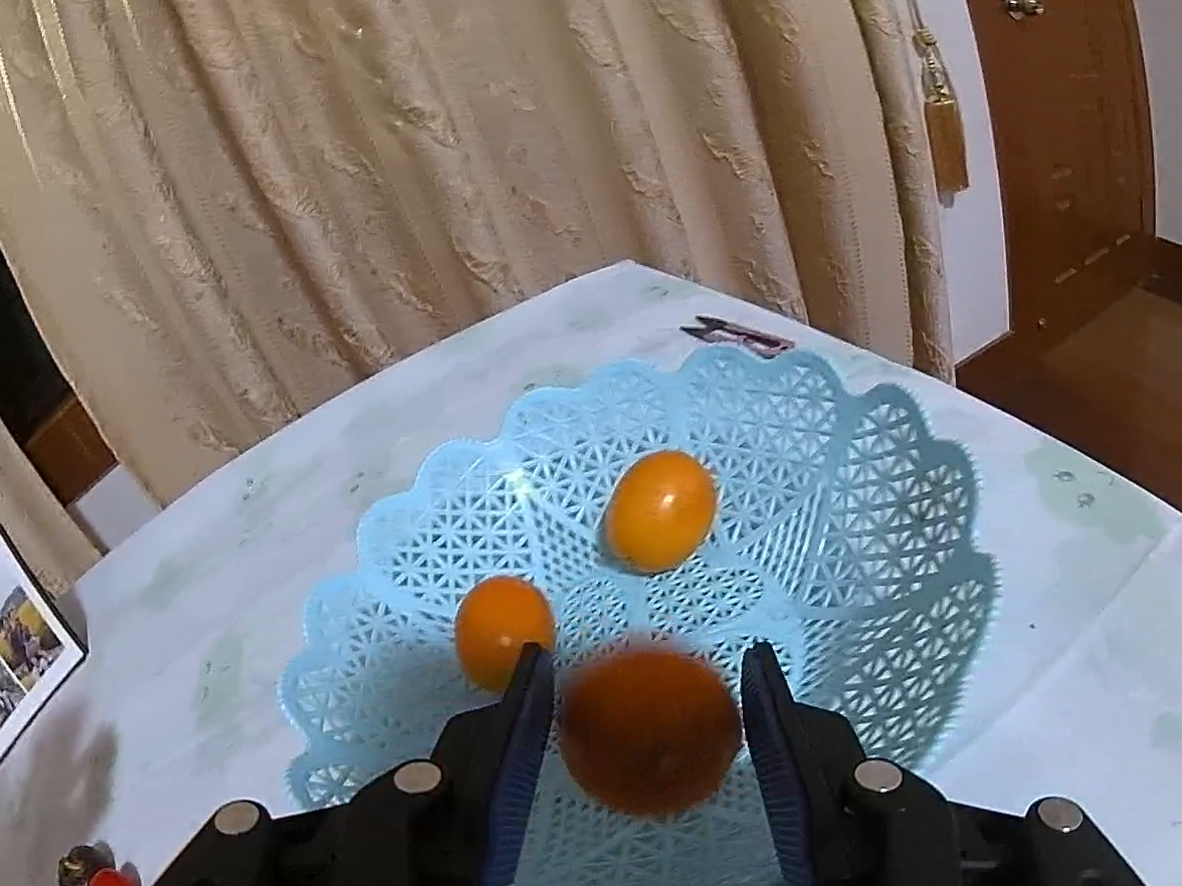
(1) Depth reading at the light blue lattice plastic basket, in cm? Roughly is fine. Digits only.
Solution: 19
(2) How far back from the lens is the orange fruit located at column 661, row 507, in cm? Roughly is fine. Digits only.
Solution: 21
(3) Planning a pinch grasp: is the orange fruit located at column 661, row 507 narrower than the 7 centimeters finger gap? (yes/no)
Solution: yes
